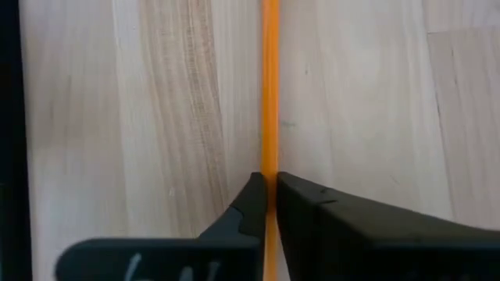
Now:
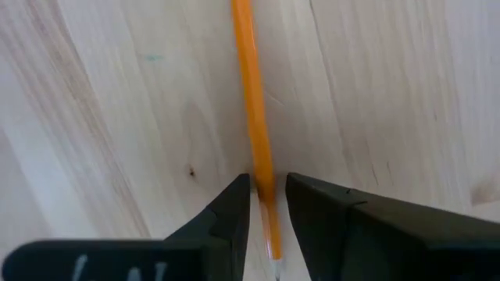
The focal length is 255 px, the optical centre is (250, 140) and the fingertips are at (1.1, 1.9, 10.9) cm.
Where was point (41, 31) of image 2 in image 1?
[194, 83]
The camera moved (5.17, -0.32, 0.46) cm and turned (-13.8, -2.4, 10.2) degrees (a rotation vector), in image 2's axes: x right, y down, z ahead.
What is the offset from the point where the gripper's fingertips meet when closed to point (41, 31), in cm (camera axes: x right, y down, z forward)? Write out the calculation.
Match in image 1: (194, 83)
Lens distortion: small
With the camera's turn undone = (194, 83) rotated by (13.8, 2.4, -10.2) degrees = (185, 26)
Shift in x = 185 - 41 = 144 px
Pixels from centre = 185 - 250 = -65 px
Depth = (focal length × move right - pixels from centre × move ahead) / shift = (255 × 5.17 - (-65) × 0.46) / 144 = (1318.35 - (-29.9)) / 144 = 1348.25 / 144 = 9.4 cm
Right of the camera = (x - centre x) × depth / focal length = (41 - 250) × 9.4 / 255 = -7.7 cm
Down from the camera = (y - centre y) × depth / focal length = (31 - 140) × 9.4 / 255 = -4.0 cm
From the fingertips = (right, down, depth) - fingertips = (-7.7, -4.0, 9.4) - (1.1, 1.9, 10.9) = (-8.8, -5.9, -1.5) cm
Is that point where the fingertips would close? no
